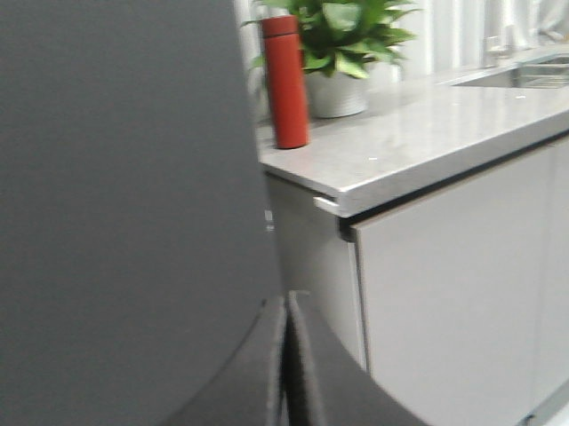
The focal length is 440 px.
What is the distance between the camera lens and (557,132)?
0.912 metres

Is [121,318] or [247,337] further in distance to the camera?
[121,318]

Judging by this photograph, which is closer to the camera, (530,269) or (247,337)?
(247,337)

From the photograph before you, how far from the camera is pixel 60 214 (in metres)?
0.394

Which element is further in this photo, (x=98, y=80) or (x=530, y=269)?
(x=530, y=269)

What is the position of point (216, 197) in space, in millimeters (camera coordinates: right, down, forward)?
(-72, -6, 486)

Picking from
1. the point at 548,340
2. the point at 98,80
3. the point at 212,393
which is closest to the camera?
the point at 212,393

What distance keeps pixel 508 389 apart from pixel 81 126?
3.802 ft

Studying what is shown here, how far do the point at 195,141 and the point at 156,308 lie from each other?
182 mm

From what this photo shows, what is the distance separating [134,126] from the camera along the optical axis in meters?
0.420

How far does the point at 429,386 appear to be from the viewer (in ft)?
2.965

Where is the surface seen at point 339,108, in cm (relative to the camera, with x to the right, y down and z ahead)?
(14.1, -23.0, 107.2)

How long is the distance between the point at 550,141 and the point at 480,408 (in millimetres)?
637

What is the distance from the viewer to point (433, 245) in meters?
0.830

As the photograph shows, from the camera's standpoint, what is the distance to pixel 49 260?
1.297 feet

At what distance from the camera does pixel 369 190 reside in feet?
2.290

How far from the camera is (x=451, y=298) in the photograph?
0.883m

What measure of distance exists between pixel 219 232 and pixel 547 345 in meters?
1.075

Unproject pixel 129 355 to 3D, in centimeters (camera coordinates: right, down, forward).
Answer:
(-15.8, 15.9, 45.8)

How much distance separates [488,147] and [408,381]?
0.473 meters

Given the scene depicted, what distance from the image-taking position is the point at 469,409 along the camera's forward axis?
3.329 feet

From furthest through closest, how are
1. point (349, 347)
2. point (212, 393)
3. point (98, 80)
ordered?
point (349, 347)
point (98, 80)
point (212, 393)
